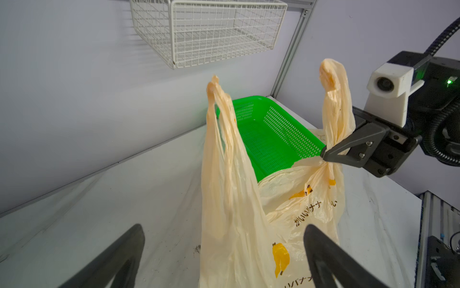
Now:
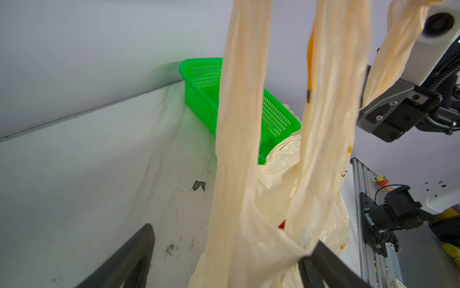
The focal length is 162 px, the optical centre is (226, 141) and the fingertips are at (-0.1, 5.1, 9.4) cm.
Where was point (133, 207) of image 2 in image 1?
[177, 213]
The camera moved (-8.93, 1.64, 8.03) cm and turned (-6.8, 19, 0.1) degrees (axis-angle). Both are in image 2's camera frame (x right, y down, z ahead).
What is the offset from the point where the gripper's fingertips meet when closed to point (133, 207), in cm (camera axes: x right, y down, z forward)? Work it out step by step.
Match in image 1: (177, 213)
Lens distortion: small
Corrected for the turn = (177, 213) rotated by (6.8, -19, -0.1) degrees = (114, 201)
Parallax in x = 114 - 133 = -19 px
Pixels from centre = 114 - 226 = -112 px
Depth = (focal length * move right - pixels from centre * move ahead) / parallax = (162 * (-8.93) - (-112) * 8.03) / (-19) = (-1446.66 - (-899.36)) / (-19) = -547.3 / (-19) = 28.8 cm
Right of the camera ~ -16.5 cm
Down from the camera ~ 10.8 cm
From the fingertips = (right, down, depth) - fingertips = (-16.5, 10.8, 28.8) - (-0.1, 5.1, 9.4) = (-16.4, 5.7, 19.4) cm
If I closed now, would that point be between the fingertips? no
